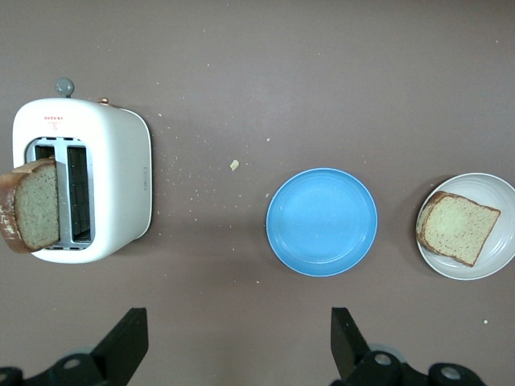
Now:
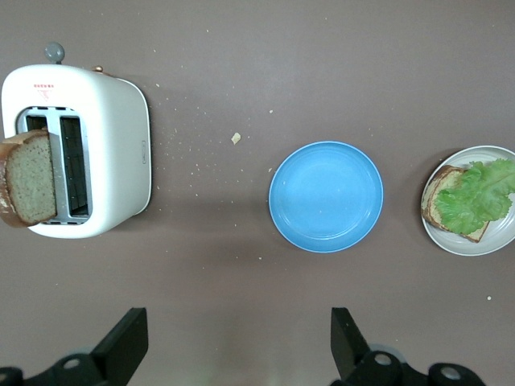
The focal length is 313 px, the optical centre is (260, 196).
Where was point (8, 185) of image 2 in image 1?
[16, 212]
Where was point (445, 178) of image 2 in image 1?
[438, 204]
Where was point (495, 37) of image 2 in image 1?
[478, 71]
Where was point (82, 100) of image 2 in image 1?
[88, 131]
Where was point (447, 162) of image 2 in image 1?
[440, 188]
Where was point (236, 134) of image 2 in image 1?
[235, 161]
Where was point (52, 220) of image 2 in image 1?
[55, 246]
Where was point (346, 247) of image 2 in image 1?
[342, 271]
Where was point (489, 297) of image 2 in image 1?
[486, 321]
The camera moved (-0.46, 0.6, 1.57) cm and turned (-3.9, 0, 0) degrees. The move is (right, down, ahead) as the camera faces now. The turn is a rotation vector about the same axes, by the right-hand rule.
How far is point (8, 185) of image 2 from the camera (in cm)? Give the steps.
Match in image 1: (16, 212)
Lens distortion: small
Without the rotation = (16, 212) rotated by (3.9, 0, 0) degrees = (16, 191)
Shift in x = 16 − 8 = 8 px, too small to triangulate
Estimated depth ≈ 32.6 cm
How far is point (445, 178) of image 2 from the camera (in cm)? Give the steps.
Match in image 1: (438, 204)
Lens distortion: small
Without the rotation = (438, 204) rotated by (3.9, 0, 0) degrees = (438, 183)
Shift in x = 438 − 445 = -7 px, too small to triangulate
Estimated depth ≈ 51.9 cm
